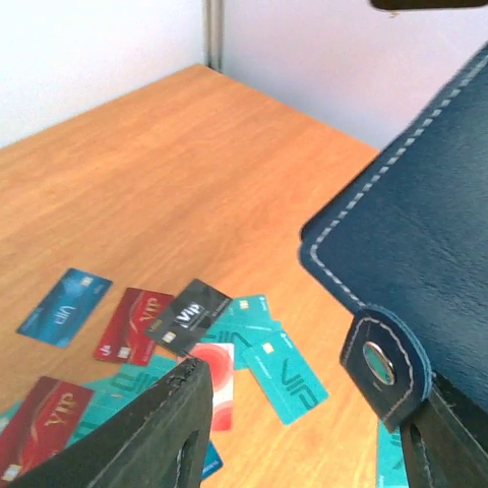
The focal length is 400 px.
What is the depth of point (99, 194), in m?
0.519
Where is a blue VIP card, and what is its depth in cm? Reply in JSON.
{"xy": [60, 314], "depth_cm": 40.4}
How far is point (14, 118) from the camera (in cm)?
54.6
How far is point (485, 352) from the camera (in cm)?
9.0
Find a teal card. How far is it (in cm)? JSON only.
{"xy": [390, 465], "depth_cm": 36.0}
